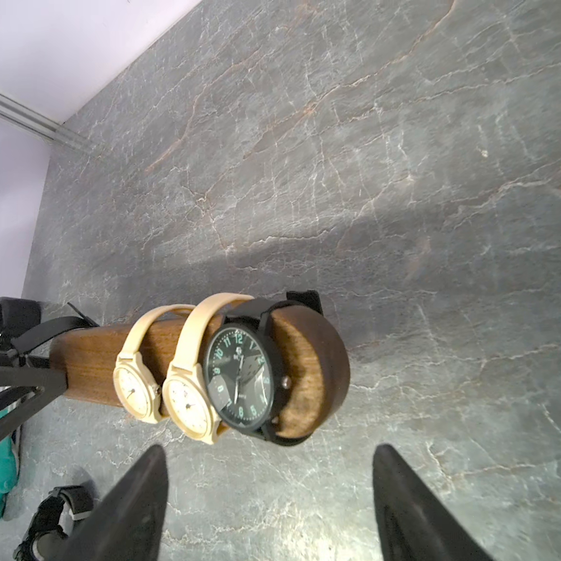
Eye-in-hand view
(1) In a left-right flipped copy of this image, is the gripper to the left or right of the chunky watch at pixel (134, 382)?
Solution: left
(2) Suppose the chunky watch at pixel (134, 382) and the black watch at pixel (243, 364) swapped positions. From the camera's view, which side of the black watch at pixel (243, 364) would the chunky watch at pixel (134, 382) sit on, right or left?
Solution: right
